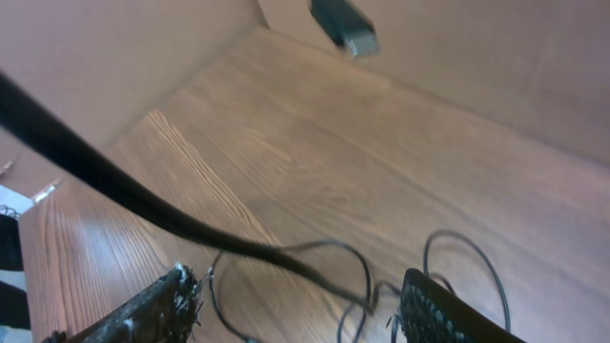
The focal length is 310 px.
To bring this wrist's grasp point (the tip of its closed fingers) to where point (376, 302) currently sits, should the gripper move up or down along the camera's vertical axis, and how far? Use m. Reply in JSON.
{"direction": "down", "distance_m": 0.137}

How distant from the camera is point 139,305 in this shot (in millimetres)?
68

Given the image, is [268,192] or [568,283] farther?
[268,192]

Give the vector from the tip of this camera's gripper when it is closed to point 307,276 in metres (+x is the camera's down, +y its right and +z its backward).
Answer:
(0.120, 0.008, -0.353)

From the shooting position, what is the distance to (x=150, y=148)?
0.741 m

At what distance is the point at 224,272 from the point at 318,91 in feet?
1.329

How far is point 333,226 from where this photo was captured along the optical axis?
47.9 cm

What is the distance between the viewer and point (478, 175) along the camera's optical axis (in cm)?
44.9

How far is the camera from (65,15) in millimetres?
620

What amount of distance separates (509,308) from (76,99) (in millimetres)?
908

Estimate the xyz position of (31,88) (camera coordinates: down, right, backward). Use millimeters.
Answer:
(-174, -574, -650)

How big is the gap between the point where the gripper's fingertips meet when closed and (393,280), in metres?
0.353

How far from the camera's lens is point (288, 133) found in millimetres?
621

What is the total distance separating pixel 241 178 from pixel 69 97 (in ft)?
1.547

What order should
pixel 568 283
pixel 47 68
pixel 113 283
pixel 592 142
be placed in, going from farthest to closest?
1. pixel 47 68
2. pixel 113 283
3. pixel 592 142
4. pixel 568 283

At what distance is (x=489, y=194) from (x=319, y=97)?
368 millimetres

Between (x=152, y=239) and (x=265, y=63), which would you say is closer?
(x=152, y=239)

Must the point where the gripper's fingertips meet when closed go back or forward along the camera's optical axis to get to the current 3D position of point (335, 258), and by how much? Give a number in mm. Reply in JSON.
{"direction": "forward", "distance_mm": 354}

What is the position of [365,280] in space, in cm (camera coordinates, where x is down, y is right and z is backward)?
(15.0, 8.6, -41.9)

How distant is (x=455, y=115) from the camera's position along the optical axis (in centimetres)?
52.1

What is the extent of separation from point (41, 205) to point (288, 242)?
2.229ft

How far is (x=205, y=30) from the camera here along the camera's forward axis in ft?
2.726

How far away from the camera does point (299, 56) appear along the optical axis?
0.758m

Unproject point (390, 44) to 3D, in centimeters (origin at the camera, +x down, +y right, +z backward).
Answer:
(-22.7, 15.9, -55.6)

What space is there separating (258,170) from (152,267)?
256mm

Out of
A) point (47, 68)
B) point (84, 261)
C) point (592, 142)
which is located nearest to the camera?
point (592, 142)

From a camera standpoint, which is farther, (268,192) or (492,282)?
(268,192)
